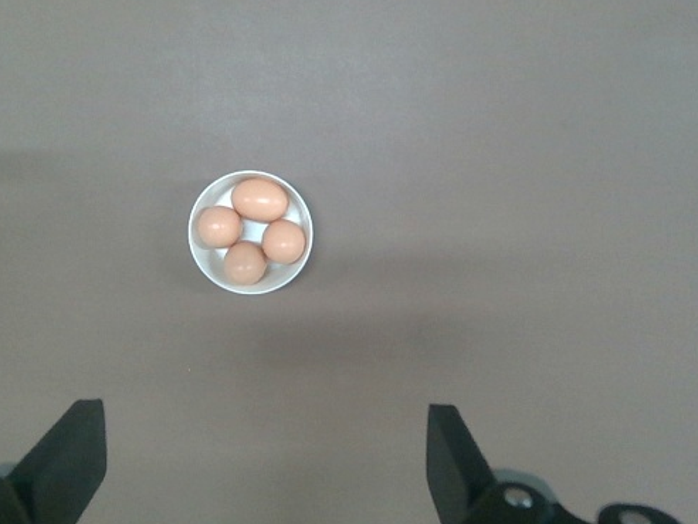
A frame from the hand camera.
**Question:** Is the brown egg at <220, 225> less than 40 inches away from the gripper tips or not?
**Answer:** Yes

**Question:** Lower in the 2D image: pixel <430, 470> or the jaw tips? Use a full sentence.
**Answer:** Pixel <430, 470> is lower in the 2D image.

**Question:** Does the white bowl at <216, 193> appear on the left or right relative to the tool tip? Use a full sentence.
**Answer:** For alignment with the white bowl at <216, 193>, the direction of travel is left.

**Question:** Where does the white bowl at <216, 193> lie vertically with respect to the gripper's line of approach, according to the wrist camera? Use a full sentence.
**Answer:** According to the wrist camera, the white bowl at <216, 193> sits relative to the claw's center line at 1.5 inches up.

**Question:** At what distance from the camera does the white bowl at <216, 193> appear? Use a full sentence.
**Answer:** The z-distance from the camera to the white bowl at <216, 193> is 21.3 inches.

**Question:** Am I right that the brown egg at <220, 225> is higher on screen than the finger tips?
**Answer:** Yes.

